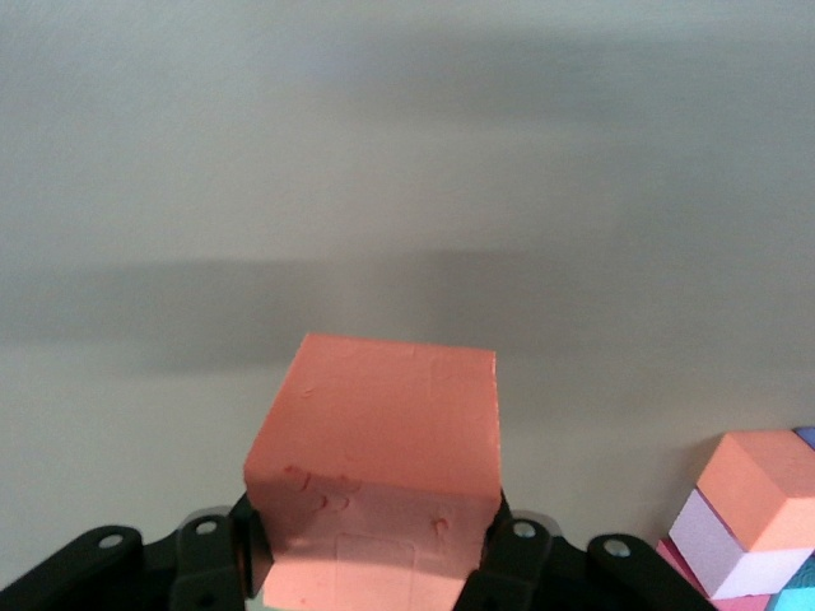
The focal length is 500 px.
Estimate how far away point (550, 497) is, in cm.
38.7
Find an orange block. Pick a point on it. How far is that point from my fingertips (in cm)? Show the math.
Where the fingertips would meet: pixel (380, 497), depth ≈ 16.4 cm
Orange block: pixel (757, 483), depth ≈ 34.6 cm
Forward = object depth - fingertip depth = 34.6 - 16.4 = 18.2 cm
Right of the fingertips ≈ 25.5 cm
Down from the fingertips ≈ 6.0 cm
Straight-line distance = √(forward² + right² + down²) = √(18.2² + 25.5² + 6.0²) = 31.9 cm
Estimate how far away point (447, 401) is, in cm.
13.9
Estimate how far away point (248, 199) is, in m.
0.238
